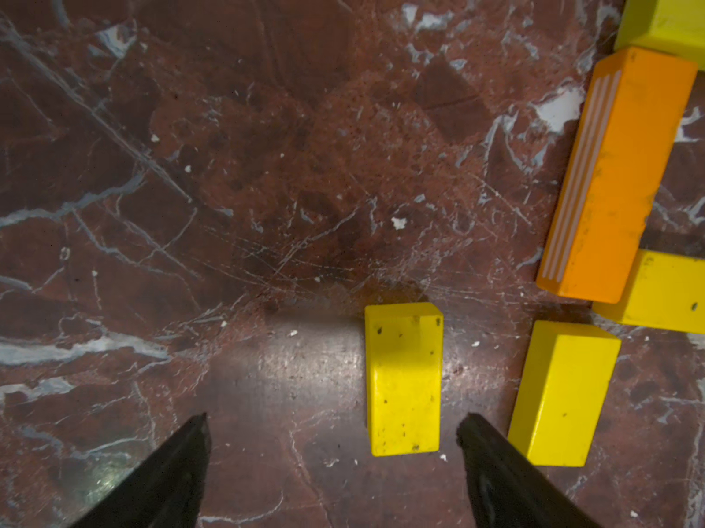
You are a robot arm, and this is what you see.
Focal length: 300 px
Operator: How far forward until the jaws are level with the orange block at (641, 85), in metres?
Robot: 0.060
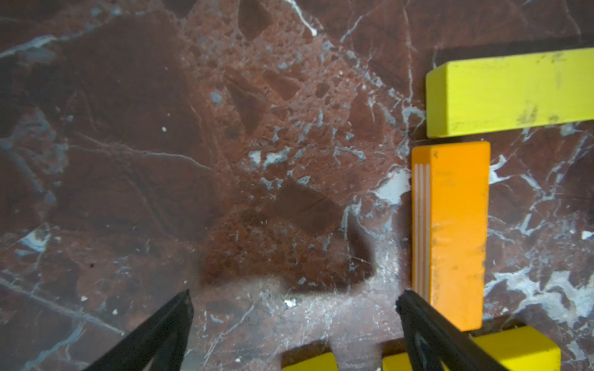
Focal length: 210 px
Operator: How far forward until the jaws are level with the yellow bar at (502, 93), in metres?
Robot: 0.034
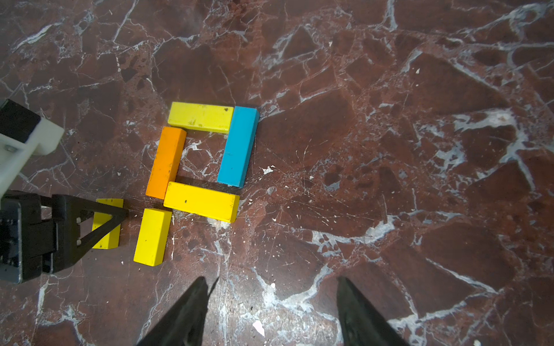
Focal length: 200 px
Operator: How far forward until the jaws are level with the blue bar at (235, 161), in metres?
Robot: 0.149
